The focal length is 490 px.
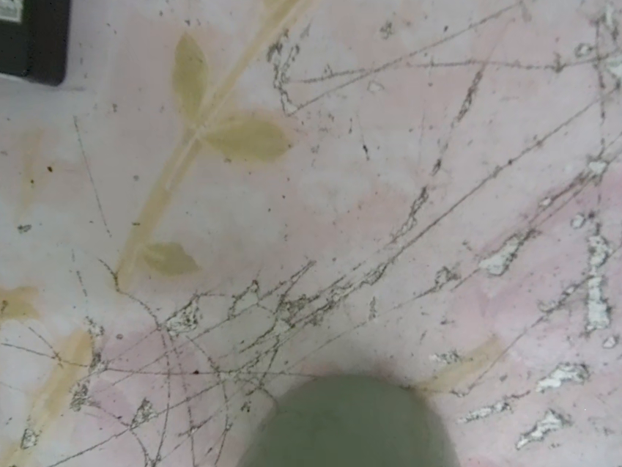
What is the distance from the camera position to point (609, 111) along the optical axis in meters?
0.159

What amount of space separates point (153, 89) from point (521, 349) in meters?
0.152

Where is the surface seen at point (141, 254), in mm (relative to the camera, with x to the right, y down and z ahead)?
(-61, 8, 180)

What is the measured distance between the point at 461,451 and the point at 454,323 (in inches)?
1.76

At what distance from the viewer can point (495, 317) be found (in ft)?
0.549

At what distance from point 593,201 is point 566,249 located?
0.66 inches

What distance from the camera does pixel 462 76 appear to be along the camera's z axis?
0.163 m

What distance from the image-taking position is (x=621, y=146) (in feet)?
0.522

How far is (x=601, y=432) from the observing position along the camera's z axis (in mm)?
166

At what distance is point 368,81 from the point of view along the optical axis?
167 millimetres

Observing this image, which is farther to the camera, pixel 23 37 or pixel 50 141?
pixel 50 141

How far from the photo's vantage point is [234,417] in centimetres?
18.1

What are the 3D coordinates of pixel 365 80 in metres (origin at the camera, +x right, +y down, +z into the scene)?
(0.019, -0.047, 0.167)

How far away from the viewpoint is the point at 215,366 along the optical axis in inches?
7.10

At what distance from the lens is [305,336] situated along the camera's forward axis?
0.176 m

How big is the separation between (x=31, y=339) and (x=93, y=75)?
0.094m

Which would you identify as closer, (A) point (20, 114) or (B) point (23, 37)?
(B) point (23, 37)

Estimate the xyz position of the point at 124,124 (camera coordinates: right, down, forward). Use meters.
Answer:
(-0.064, -0.034, 0.177)

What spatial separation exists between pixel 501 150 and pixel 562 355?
0.228ft

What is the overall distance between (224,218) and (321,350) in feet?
0.183
